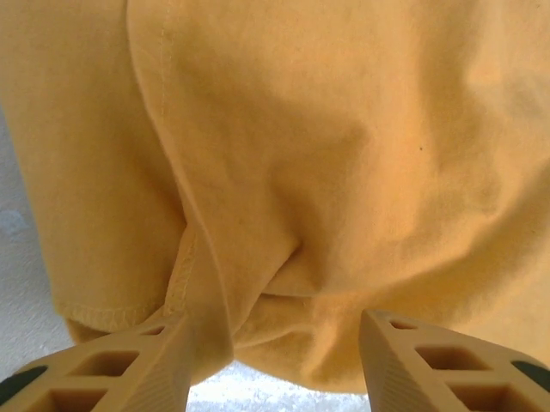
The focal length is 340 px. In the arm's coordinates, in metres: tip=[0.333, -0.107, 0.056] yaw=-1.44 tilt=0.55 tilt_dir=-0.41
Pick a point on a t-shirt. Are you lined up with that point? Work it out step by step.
T-shirt: at (344, 171)
Spot straight below the gripper: (258, 308)
Gap right in the image ~ 0.028 m
Gap up in the image ~ 0.046 m
Image right, in the arm's axes = (cos(yaw), sin(yaw)) = (cos(-1.44), sin(-1.44)) = (0.130, -0.991)
Image up, in the arm's axes = (-sin(yaw), cos(yaw)) = (0.991, 0.130)
Move = gap right * image right + gap up * image up = 0.028 * (0.130, -0.991) + 0.046 * (0.991, 0.130) = (0.049, -0.022) m
Target = tip + move = (0.333, -0.107) + (0.049, -0.022) = (0.382, -0.129) m
Distance to move = sqrt(0.049**2 + (-0.022)**2) = 0.054 m
Lined up (within 0.02 m)? 0.054 >= 0.02, so no
